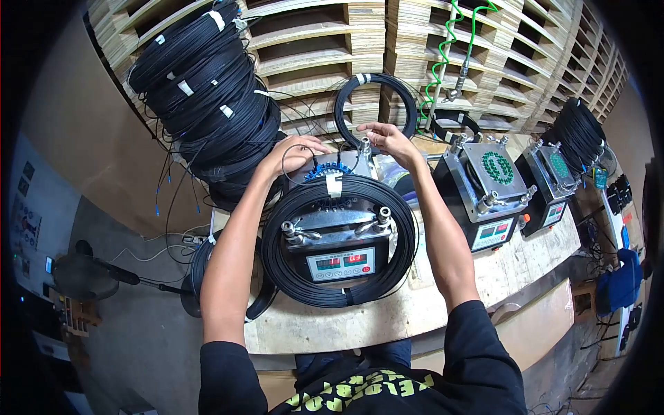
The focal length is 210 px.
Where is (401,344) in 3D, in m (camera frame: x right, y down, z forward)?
(0.213, 0.431, 0.562)

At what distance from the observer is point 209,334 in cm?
21.5

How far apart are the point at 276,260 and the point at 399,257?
25.4 cm

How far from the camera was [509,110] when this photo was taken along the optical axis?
807mm

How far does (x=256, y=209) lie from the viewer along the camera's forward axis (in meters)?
0.34

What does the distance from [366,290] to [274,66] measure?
75.1cm

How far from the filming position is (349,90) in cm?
67.7

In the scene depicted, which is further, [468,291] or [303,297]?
[303,297]

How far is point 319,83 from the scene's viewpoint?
2.312ft

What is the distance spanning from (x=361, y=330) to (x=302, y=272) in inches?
10.08

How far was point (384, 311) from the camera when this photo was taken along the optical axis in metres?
0.56

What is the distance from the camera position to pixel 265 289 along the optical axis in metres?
0.55

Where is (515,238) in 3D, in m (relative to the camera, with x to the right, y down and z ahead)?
(0.713, 0.111, 0.611)

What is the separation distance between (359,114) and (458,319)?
84.1cm

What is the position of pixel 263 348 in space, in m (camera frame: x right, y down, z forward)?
(-0.215, 0.411, 0.507)

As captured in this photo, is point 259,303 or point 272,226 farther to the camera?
point 259,303

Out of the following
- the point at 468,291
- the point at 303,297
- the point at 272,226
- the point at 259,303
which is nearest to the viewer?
the point at 468,291

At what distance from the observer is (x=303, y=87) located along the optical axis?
2.298 feet

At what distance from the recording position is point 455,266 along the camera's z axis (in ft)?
1.02

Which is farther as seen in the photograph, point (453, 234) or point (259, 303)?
point (259, 303)

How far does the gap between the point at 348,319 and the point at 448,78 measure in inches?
40.31

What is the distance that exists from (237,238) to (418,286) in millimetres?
522

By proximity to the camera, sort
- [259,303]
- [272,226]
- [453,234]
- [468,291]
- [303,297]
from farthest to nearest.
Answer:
1. [259,303]
2. [303,297]
3. [272,226]
4. [453,234]
5. [468,291]
